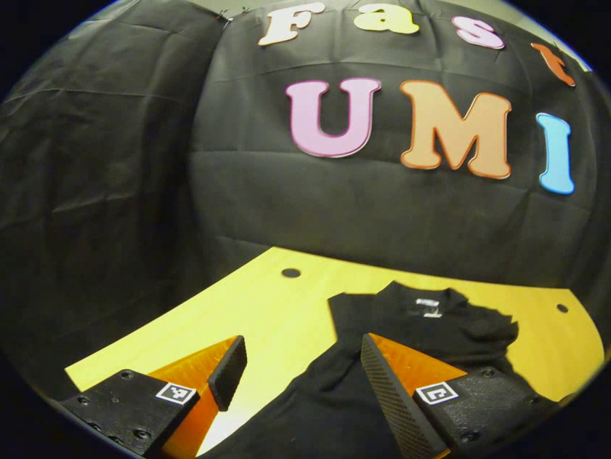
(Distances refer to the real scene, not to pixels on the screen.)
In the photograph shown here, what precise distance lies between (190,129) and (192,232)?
0.483 metres

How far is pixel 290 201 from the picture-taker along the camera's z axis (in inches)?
28.46

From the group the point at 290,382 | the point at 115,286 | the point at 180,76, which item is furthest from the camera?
the point at 180,76

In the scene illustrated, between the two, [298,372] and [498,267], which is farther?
[498,267]

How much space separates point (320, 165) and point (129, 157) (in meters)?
0.625

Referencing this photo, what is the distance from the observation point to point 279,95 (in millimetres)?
660

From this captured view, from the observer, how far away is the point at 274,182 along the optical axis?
727 millimetres

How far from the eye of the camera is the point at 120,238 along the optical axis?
0.538m

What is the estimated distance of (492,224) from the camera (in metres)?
0.534

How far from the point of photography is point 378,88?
0.549 meters

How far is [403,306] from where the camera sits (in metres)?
0.448

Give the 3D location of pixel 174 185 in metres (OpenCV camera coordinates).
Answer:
(-0.497, -0.190, 0.754)

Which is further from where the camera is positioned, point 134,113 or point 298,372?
point 134,113

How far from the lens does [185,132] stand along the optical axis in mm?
755

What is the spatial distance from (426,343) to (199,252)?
2.834ft

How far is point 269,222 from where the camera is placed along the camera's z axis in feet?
2.488

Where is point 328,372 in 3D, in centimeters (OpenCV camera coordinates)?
(3.2, 23.2, 26.9)

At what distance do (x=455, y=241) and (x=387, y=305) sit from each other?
0.337m

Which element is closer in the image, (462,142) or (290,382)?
(290,382)

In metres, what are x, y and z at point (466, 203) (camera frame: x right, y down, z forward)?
(0.473, -0.087, 0.552)

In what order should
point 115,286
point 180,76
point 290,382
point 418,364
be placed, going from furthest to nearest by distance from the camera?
point 180,76 > point 115,286 > point 290,382 > point 418,364

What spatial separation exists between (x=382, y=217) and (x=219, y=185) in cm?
57.5

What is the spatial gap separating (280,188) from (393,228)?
0.378 metres
